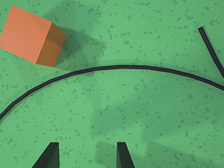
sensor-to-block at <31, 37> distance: 4.1 in
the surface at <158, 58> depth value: 5.3 in
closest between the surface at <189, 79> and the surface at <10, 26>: The surface at <10, 26>
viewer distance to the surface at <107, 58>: 5.3 in
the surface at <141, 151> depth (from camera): 5.4 in
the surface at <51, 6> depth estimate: 5.3 in
